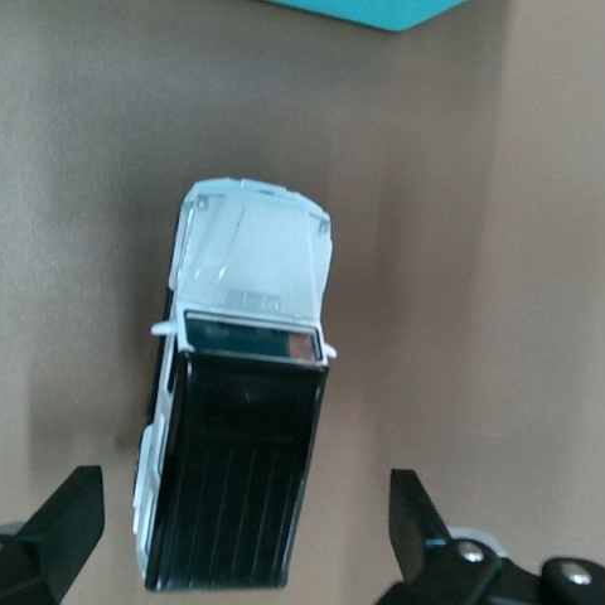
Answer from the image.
What forward distance along the tool axis separates the fingertips from the teal bin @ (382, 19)?
0.9 inches.
Is the teal bin on the left or right of the gripper as seen in the photo?
Right.
Identify whether the end effector should move up or down in the wrist image to point at the toy @ (245, 352).
Up.
wrist camera vertical offset from the gripper axis to the teal bin
Up: 6.2 inches.
